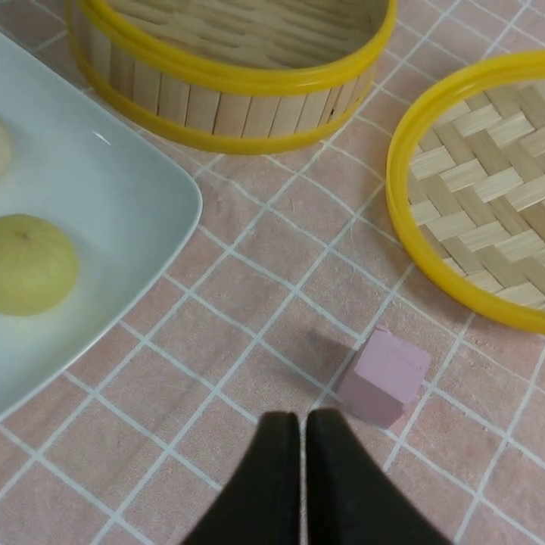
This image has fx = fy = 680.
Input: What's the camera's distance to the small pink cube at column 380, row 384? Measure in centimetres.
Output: Somewhere near 35.4 centimetres.
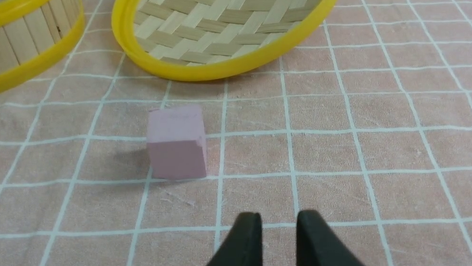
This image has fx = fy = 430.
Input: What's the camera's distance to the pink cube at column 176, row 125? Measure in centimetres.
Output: Somewhere near 27.4 centimetres.
